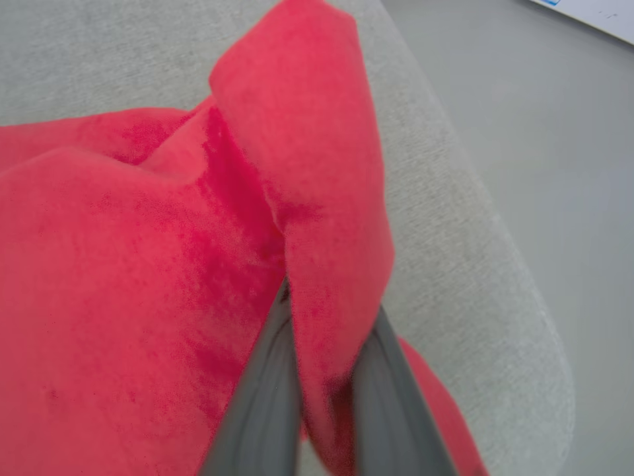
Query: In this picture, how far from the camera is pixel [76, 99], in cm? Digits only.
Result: 16.5
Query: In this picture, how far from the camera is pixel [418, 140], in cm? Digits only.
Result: 19.2
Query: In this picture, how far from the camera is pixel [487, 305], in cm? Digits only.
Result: 17.1
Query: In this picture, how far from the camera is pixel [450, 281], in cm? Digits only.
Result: 17.4
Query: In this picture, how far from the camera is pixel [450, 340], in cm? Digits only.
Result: 16.7
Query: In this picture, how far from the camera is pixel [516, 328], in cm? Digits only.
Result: 16.5
